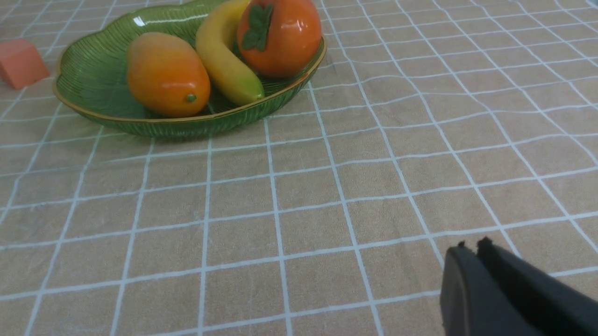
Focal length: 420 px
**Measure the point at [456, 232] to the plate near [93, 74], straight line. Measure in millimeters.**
369 mm.

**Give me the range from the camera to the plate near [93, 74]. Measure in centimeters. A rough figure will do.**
42 cm.

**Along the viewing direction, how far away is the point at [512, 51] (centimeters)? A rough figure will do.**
45 cm.

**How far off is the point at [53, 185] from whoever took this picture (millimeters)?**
327 mm.

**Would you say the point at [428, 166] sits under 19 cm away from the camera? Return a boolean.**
False

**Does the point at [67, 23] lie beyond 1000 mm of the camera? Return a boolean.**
False

